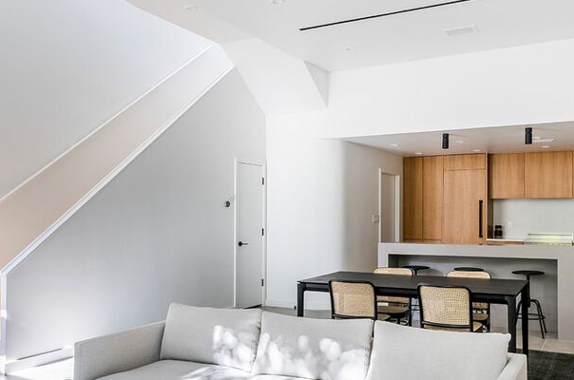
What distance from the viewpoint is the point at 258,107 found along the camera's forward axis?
27.1ft

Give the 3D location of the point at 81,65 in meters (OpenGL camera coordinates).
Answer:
(-2.47, 1.50, -6.89)

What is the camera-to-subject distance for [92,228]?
5918 millimetres

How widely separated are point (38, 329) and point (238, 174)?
3485 millimetres

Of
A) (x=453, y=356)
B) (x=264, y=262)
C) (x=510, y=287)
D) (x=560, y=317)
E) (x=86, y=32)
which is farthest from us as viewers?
(x=264, y=262)

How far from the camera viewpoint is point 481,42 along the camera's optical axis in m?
5.96

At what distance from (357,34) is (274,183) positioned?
302 cm

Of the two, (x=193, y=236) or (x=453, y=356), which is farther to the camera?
(x=193, y=236)

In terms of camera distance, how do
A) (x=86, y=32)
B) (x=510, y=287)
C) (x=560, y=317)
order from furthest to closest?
1. (x=86, y=32)
2. (x=560, y=317)
3. (x=510, y=287)

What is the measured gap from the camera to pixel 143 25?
7483 mm

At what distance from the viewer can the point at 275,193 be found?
8.21 metres

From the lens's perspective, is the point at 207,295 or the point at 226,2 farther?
the point at 207,295

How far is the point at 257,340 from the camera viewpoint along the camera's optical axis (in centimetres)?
329

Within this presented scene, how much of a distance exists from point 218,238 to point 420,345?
515 centimetres

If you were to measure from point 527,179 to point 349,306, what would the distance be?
484cm

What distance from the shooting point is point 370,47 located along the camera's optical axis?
6290 millimetres

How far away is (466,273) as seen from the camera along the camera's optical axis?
5.40 metres

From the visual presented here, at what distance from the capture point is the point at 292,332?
10.3ft

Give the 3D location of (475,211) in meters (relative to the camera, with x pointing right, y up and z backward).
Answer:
(3.11, -0.35, -8.45)

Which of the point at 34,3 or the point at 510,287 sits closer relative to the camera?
the point at 510,287

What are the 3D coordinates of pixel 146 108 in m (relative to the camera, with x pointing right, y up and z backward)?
(-1.92, 1.11, -7.72)

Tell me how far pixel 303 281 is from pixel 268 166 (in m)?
3.39

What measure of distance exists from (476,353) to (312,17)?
12.8 ft
